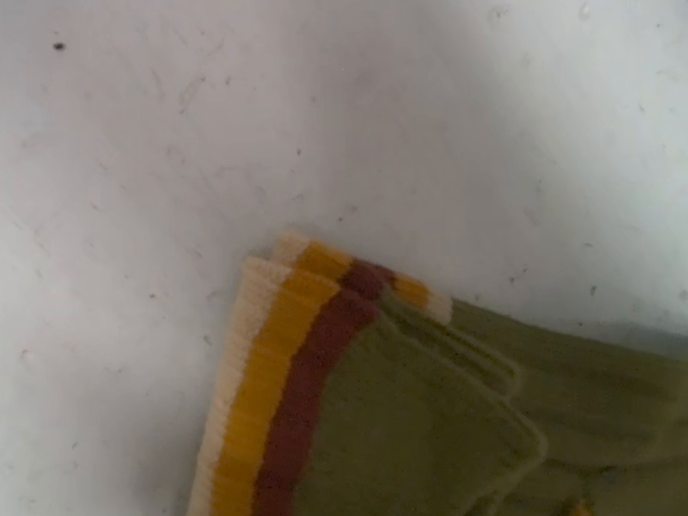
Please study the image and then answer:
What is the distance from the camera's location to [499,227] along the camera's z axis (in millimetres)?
153

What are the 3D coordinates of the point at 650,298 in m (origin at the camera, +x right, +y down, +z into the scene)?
(0.094, 0.013, 0.184)

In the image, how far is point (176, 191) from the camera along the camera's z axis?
10.8 cm

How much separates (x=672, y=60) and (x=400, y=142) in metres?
0.10

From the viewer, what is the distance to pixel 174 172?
0.11 meters

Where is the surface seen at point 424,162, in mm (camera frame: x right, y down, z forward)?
(19, -22, 140)

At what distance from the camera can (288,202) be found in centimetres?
12.2

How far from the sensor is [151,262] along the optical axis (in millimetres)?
107

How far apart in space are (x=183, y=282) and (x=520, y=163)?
98mm

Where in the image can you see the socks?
(427, 443)

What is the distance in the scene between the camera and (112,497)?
4.13 inches

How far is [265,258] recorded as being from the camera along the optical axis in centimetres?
12.0

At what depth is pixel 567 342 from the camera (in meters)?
0.16

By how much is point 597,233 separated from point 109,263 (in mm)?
141

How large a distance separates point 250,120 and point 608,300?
0.404ft

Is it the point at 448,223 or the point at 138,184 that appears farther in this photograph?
the point at 448,223

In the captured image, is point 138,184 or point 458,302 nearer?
point 138,184
